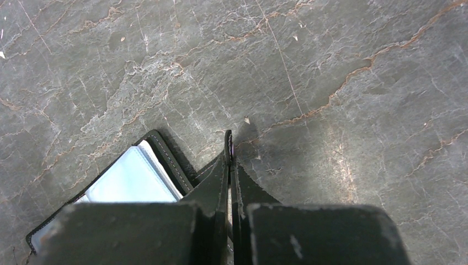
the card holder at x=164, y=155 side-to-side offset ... left: 0.04 m
